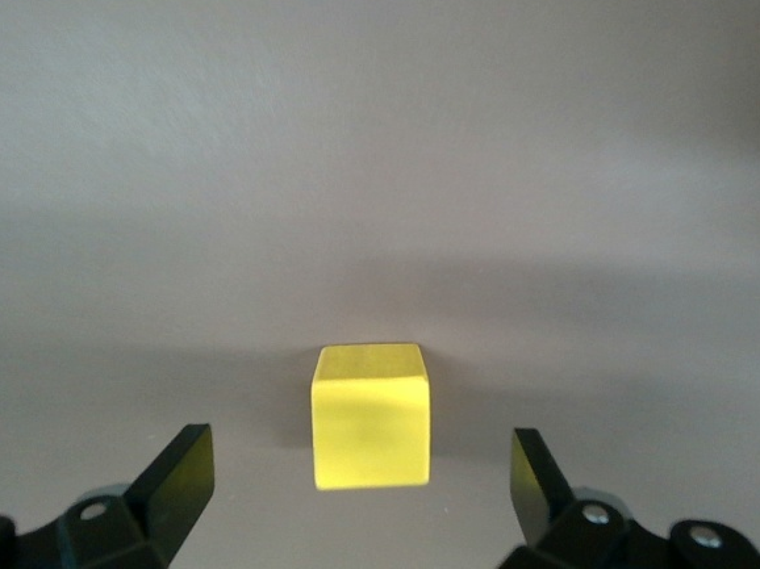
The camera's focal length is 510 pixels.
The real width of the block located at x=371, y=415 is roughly 4.8 centimetres.
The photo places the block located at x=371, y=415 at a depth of 20.8 centimetres.
